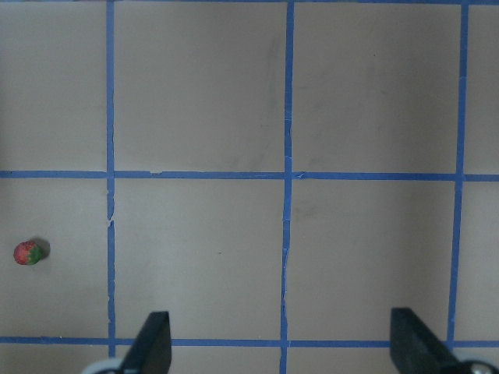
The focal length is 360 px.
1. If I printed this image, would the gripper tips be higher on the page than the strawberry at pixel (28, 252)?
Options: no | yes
no
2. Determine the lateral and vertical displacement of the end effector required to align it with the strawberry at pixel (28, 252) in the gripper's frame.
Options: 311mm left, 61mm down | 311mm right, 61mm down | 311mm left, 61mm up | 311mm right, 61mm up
311mm left, 61mm down
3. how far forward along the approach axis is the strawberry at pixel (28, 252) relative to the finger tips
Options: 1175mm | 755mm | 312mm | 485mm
312mm
